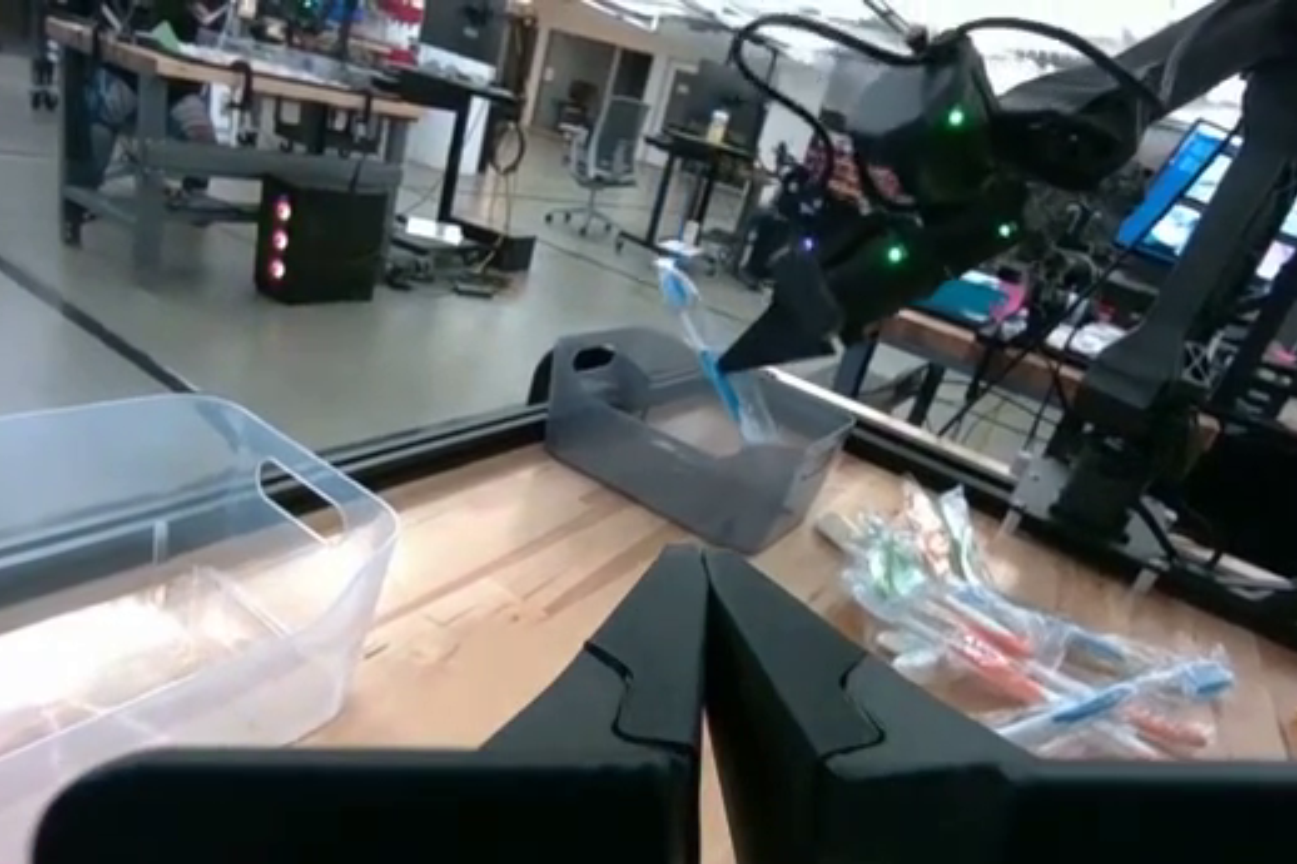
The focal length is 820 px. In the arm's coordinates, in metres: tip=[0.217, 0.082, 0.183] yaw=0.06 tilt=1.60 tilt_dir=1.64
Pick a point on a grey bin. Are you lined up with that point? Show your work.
Grey bin: pixel (644, 434)
Going straight down, the gripper lands: below the picture
Offset right in the picture ≈ 0.031 m
Offset up in the picture ≈ 0.416 m
Picture right, in the arm's axes = (cos(yaw), sin(yaw)) = (cos(0.06), sin(0.06)) = (0.998, 0.060)
Picture up, in the arm's axes = (-sin(yaw), cos(yaw)) = (-0.060, 0.998)
Move = offset right × picture right + offset up × picture up = 0.031 × (0.998, 0.060) + 0.416 × (-0.060, 0.998) = (0.006, 0.417) m
Target = tip + move = (0.217, 0.082) + (0.006, 0.417) = (0.223, 0.499) m
Distance to move = √(0.006² + 0.417²) = 0.417 m
Lined up (within 0.02 m)? 0.417 ≥ 0.02, so no
